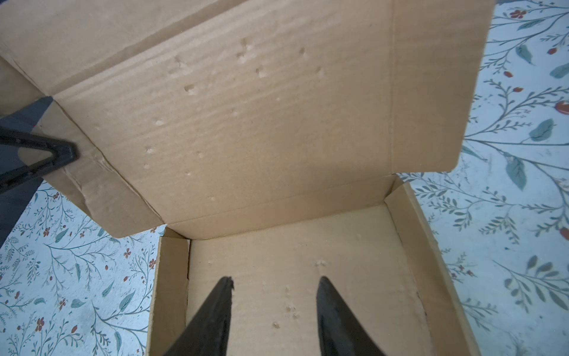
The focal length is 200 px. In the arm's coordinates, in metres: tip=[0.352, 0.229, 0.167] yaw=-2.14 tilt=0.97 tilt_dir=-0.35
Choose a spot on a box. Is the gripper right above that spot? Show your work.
Box: pixel (246, 117)
Spot straight below the gripper: (313, 283)
Offset right in the picture ~ -0.022 m
Offset up in the picture ~ 0.109 m
Picture right, in the arm's axes = (cos(yaw), sin(yaw)) = (cos(-2.14), sin(-2.14)) = (-0.539, -0.842)
Picture up, in the arm's axes = (-sin(yaw), cos(yaw)) = (0.842, -0.539)
Move = offset right * picture right + offset up * picture up = -0.022 * (-0.539, -0.842) + 0.109 * (0.842, -0.539) = (0.104, -0.040) m
Target = tip + move = (0.352, 0.229) + (0.104, -0.040) = (0.456, 0.189) m
Distance to move = sqrt(0.104**2 + (-0.040)**2) = 0.111 m
Lined up (within 0.02 m)? 0.111 >= 0.02, so no
